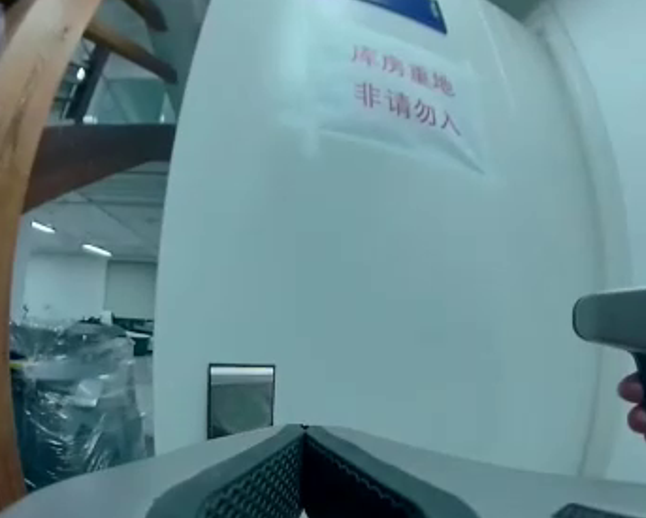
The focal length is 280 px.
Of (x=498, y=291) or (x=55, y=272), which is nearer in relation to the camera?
(x=498, y=291)

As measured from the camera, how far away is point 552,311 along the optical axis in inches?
17.38

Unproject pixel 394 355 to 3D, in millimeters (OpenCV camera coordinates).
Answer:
(85, 111, 316)

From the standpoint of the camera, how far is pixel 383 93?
370 mm

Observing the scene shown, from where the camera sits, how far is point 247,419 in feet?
0.800

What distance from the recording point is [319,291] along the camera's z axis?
0.971ft

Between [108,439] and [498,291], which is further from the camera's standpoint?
[108,439]

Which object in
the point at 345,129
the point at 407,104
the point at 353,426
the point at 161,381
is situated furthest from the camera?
the point at 407,104

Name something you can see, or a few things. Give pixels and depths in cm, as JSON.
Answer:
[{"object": "lock plate", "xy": [242, 400], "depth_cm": 24.6}]

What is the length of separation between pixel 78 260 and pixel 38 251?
0.662 meters

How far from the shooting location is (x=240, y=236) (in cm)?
27.6

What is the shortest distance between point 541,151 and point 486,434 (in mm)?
543

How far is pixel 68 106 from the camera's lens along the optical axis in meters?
1.763

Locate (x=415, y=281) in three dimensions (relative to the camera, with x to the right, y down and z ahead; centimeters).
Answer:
(11.3, 2.6, 34.0)

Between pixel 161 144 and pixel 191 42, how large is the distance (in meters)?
0.536

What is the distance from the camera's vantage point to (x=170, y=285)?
24.5 centimetres

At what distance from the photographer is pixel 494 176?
1.401 feet

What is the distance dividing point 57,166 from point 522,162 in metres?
1.059
